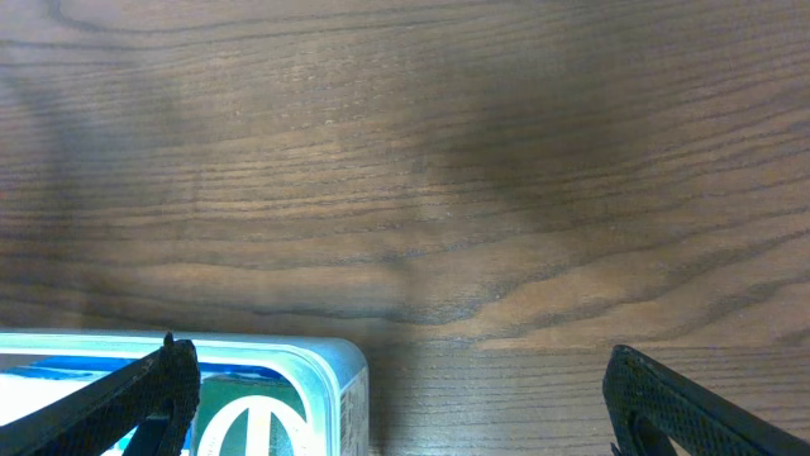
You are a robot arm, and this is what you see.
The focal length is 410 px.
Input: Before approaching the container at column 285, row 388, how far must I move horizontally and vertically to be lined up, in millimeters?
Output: 50 millimeters left, 66 millimeters down
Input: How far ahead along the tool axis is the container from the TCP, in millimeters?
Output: 60 millimeters
